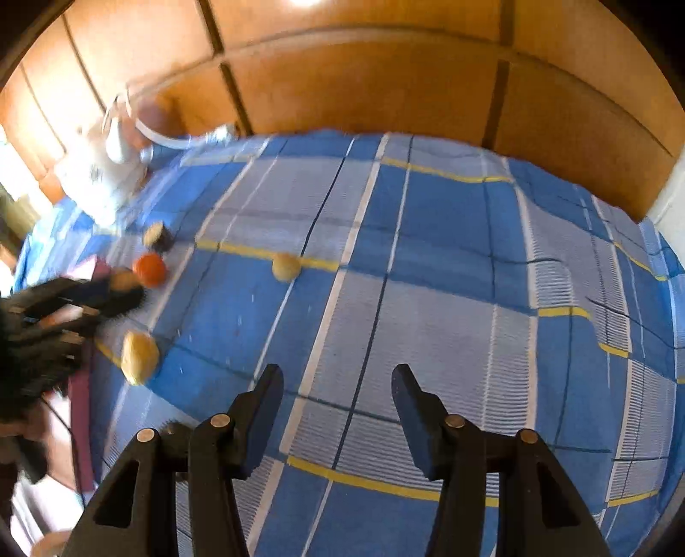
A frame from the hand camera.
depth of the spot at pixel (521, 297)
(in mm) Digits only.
187

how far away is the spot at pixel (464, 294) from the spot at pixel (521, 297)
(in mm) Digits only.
57

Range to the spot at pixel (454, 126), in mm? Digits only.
279

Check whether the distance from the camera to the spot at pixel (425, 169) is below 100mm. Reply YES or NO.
NO.

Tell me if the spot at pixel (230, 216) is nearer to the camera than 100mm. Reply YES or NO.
NO.

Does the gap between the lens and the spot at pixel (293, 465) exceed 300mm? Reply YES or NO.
NO.

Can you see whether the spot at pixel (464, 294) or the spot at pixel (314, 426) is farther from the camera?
spot at pixel (464, 294)

